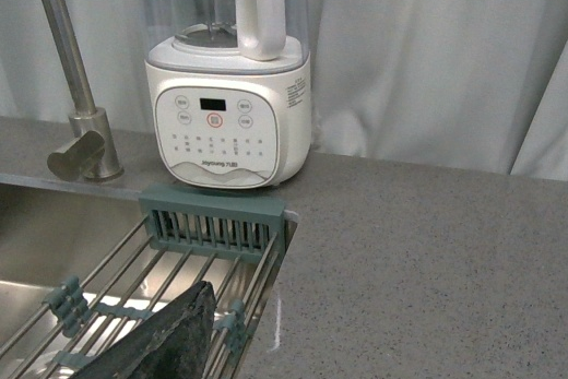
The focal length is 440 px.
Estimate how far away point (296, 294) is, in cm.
44.4
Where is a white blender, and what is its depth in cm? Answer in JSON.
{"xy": [229, 80], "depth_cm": 49.5}
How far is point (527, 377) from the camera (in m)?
0.38
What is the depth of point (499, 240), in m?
0.55
